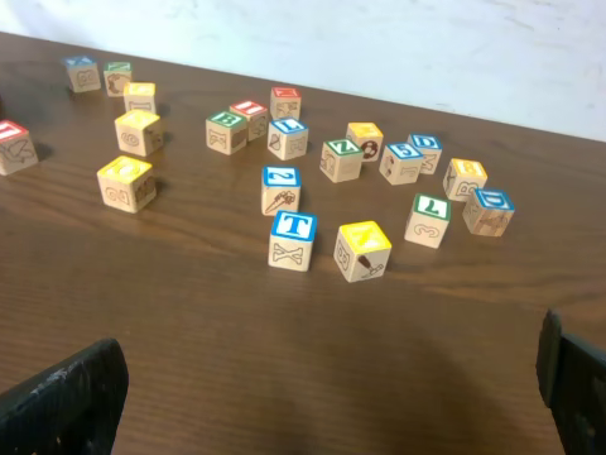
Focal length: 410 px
[request] How far are the tips of the gripper jaws from the yellow cube near (361, 245)? Reply in plain English.
[reply] Distance is 19.2 centimeters.
